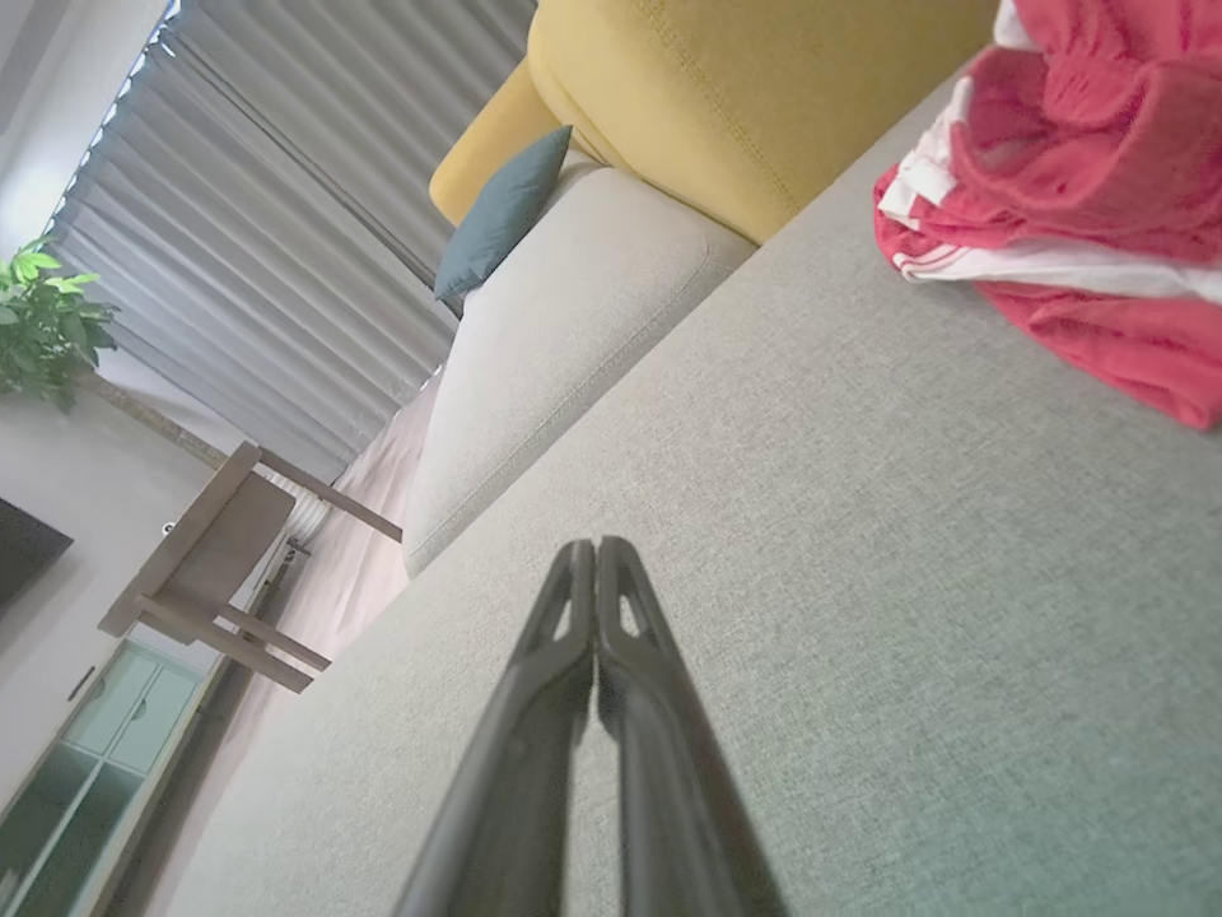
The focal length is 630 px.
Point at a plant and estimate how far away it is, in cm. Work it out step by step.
Position in the image: (17, 320)
Edge pixels: (18, 395), (23, 247)
Size in pixels = sqrt((23 - 18)^2 + (395 - 247)^2) = 148 px
Real size ≈ 71.0 cm
Distance = focal length * real size / size in pixels = 630 * 71.0 / 148 = 302.2 cm
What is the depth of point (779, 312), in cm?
33.5
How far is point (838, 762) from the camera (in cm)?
17.7
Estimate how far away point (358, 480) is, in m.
3.644
